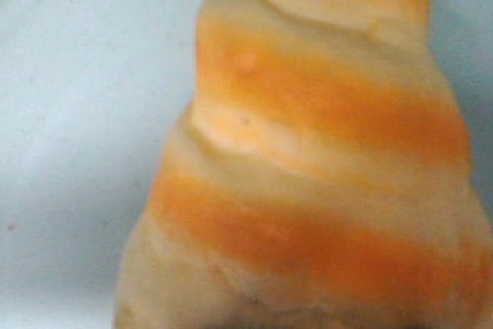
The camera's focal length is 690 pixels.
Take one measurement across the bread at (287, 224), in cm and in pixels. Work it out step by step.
Actual span ≈ 6.4 cm
Opposite edges: (122, 268), (471, 176)
Apparent span = sqrt((471 - 122)^2 + (268 - 176)^2) = 361 px
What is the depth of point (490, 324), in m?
0.13
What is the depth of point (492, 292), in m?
0.13
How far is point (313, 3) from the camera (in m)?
0.12
